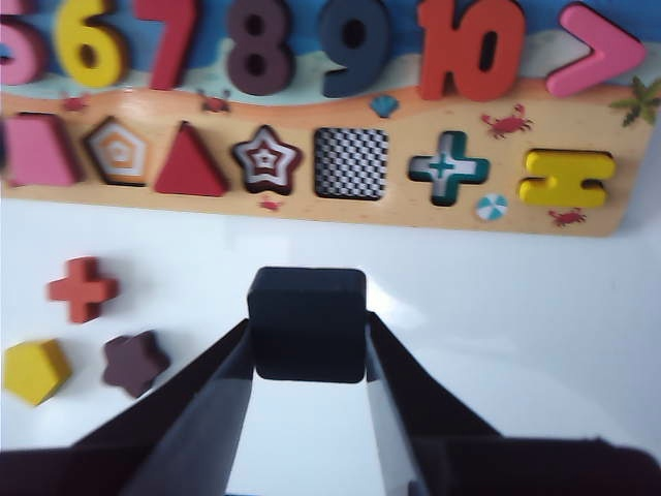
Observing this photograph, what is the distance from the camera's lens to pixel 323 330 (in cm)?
11.8

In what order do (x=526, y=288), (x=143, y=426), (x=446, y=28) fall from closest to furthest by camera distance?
(x=143, y=426)
(x=446, y=28)
(x=526, y=288)

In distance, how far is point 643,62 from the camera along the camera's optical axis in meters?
0.18

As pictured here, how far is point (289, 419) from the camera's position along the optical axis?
0.851 feet

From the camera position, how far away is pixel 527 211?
0.22 metres

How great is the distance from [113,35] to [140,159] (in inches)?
2.27

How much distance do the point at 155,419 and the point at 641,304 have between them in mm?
238

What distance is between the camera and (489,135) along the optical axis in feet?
0.68

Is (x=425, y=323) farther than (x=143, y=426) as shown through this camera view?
Yes

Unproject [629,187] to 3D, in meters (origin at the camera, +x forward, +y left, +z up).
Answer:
(0.209, -0.130, 0.026)

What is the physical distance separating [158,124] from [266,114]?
54mm

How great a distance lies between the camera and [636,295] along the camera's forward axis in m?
0.23

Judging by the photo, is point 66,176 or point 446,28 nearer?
point 446,28

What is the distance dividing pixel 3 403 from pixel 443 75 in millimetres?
304

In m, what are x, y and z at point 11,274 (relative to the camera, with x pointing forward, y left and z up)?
(0.268, 0.184, -0.016)

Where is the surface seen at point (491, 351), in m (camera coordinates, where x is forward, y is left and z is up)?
(0.242, -0.079, -0.054)

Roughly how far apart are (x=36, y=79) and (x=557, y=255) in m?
0.26

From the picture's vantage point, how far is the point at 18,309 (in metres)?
0.27

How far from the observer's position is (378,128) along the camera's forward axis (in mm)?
212

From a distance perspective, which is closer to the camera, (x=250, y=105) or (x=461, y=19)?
(x=461, y=19)

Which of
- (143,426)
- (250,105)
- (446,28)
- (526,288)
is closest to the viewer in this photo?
(143,426)

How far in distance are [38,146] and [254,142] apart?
4.22 inches

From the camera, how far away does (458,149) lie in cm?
21.6
